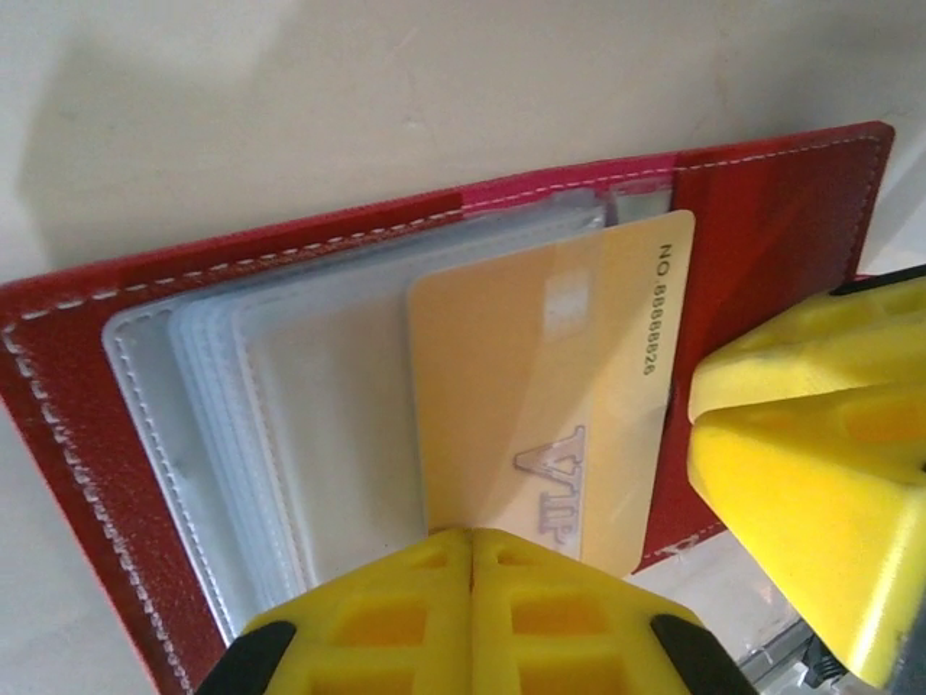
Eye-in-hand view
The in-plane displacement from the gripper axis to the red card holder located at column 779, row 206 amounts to 6.0 cm right and 4.9 cm up.
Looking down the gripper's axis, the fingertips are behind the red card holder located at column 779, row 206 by 4.3 cm.
